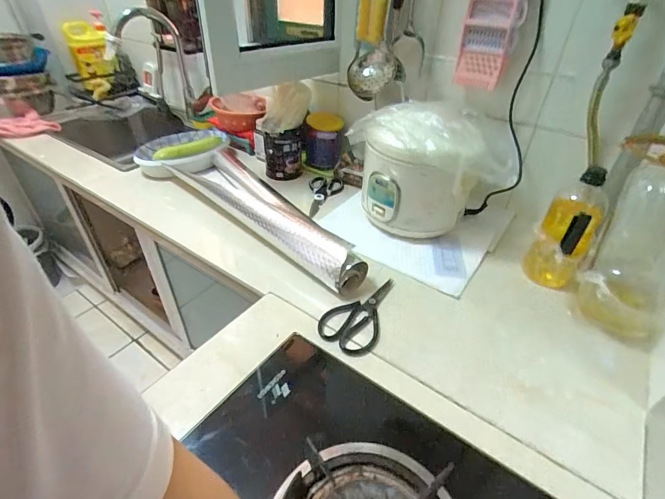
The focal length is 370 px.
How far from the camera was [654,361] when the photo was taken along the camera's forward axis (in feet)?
1.778

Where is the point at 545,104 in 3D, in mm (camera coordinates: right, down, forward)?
(433, -296, 746)

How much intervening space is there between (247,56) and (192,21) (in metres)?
0.536

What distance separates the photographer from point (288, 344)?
0.557 meters

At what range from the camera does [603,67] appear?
62.9cm

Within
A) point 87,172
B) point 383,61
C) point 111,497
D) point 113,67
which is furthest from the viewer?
point 113,67

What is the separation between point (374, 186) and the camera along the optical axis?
74.0 cm

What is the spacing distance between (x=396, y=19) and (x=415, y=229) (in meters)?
0.502

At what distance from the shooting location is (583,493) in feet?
1.334

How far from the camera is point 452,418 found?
476 mm

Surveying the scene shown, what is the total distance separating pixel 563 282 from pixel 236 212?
652 mm

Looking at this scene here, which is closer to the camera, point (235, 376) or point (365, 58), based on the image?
point (235, 376)

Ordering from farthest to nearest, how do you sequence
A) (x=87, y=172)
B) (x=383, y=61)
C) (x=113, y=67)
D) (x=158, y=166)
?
(x=113, y=67)
(x=87, y=172)
(x=158, y=166)
(x=383, y=61)

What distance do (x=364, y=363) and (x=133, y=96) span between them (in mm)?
1420

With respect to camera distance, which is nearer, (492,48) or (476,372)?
(476,372)

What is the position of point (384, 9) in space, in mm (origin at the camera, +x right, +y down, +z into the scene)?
(113, -528, 805)

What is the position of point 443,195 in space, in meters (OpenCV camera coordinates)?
(0.214, -0.104, 0.707)

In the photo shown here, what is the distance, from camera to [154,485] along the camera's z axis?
0.185m

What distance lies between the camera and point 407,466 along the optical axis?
42.2 centimetres

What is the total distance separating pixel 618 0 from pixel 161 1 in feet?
4.079

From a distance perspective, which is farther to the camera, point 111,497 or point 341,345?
point 341,345

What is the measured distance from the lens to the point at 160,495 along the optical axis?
187 mm

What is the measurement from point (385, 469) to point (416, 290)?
321mm
